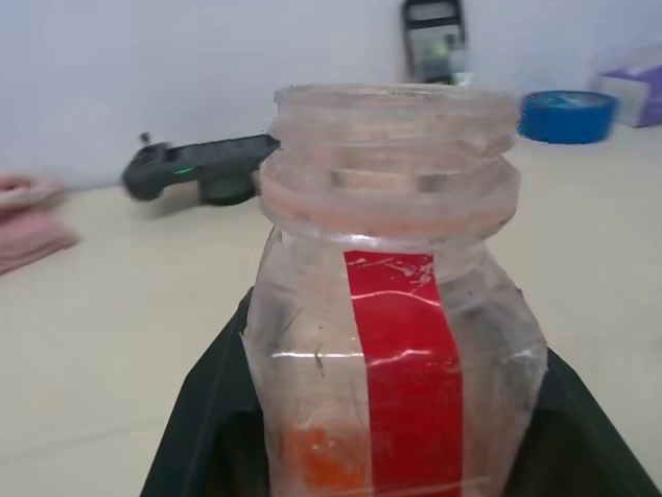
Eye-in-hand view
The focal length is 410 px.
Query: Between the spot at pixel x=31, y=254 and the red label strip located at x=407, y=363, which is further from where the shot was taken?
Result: the spot at pixel x=31, y=254
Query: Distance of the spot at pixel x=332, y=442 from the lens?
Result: 6.0 centimeters
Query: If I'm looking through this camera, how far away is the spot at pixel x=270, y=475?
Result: 6.5 centimeters
